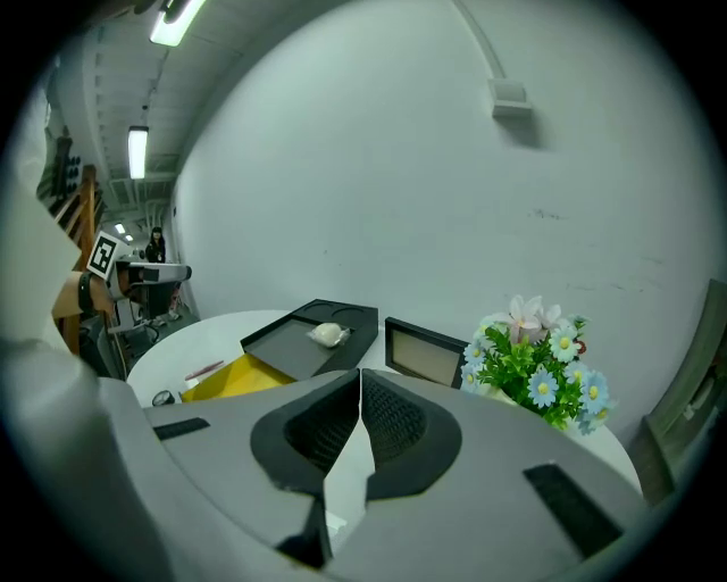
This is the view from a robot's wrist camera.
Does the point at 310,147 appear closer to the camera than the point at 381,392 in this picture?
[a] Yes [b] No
b

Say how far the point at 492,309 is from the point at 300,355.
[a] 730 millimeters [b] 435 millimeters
b

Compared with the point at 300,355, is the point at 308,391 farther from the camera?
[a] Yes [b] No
b

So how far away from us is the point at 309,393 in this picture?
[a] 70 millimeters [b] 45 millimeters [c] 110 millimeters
a

